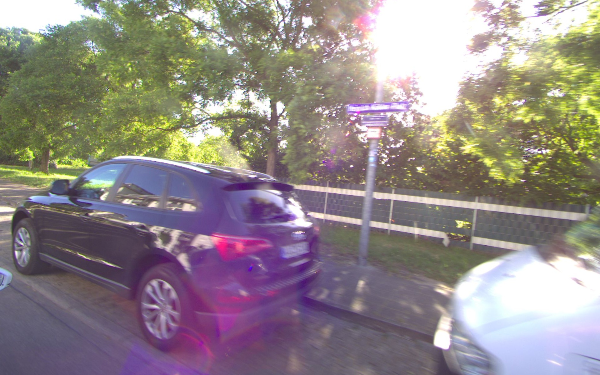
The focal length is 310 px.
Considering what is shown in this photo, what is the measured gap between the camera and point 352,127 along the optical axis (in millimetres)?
7332

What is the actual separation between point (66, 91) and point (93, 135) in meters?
2.65

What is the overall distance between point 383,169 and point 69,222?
900 centimetres

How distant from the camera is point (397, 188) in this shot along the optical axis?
1058 cm

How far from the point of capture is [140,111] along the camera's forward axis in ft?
31.0

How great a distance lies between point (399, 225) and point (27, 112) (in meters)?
16.6

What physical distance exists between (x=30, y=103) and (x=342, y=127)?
43.5 feet

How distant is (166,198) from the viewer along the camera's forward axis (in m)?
2.89

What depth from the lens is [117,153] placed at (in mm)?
9739

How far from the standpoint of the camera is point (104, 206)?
10.8 ft

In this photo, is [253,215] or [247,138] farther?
[247,138]

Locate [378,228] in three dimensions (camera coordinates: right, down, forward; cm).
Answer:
(271, 111, 1085)

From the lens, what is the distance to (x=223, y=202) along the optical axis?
2598mm

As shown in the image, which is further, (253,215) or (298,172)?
(298,172)

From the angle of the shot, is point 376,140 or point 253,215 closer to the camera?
point 253,215

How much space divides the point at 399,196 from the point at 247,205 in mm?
7922

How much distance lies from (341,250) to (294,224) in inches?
156

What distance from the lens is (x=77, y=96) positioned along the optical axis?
13.5 meters

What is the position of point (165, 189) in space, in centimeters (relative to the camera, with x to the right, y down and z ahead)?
(-129, -6, 294)

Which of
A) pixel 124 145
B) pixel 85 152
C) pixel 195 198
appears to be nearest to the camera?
pixel 195 198

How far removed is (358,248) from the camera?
7.06 metres

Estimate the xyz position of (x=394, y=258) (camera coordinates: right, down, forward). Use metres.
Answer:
(1.96, 1.27, 6.47)

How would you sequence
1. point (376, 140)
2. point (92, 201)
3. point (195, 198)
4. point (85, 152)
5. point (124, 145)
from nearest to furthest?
point (195, 198), point (92, 201), point (376, 140), point (124, 145), point (85, 152)
